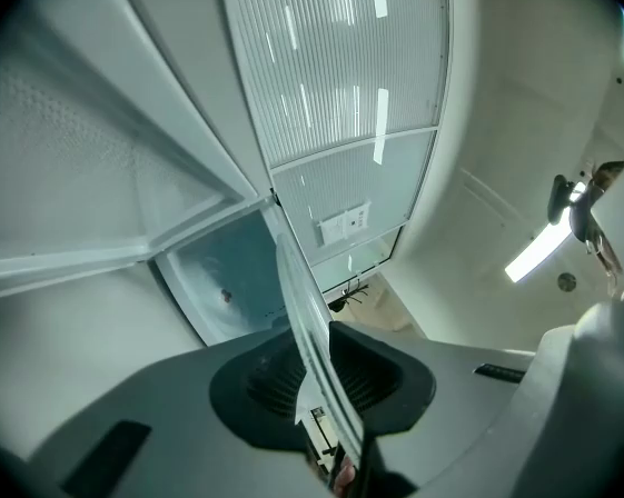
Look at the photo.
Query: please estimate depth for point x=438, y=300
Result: approximately 203cm
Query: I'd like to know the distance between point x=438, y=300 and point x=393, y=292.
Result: approximately 69cm
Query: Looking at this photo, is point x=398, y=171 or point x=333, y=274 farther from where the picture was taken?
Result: point x=333, y=274
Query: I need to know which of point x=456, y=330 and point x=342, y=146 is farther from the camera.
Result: point x=456, y=330
